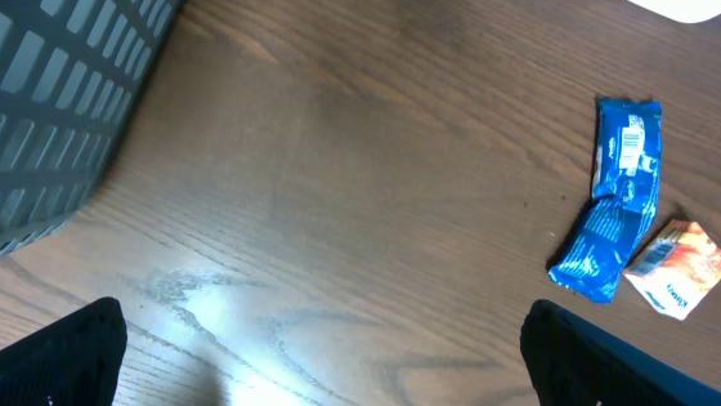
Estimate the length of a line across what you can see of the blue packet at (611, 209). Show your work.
Physical size ≈ 18.8 cm
Opposite edges: (586, 296), (643, 103)
Size in pixels = √((643 − 586)² + (296 − 103)²) = 201 px
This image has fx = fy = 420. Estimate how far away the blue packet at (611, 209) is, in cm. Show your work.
Depth = focal length × physical size ÷ size in pixels = 420 × 18.8 ÷ 201 = 39.3 cm
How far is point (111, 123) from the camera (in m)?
0.314
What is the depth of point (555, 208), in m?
0.388
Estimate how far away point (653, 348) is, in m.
0.395
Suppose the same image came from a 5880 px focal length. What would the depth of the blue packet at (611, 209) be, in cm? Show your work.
Depth = focal length × physical size ÷ size in pixels = 5880 × 18.8 ÷ 201 = 550.0 cm
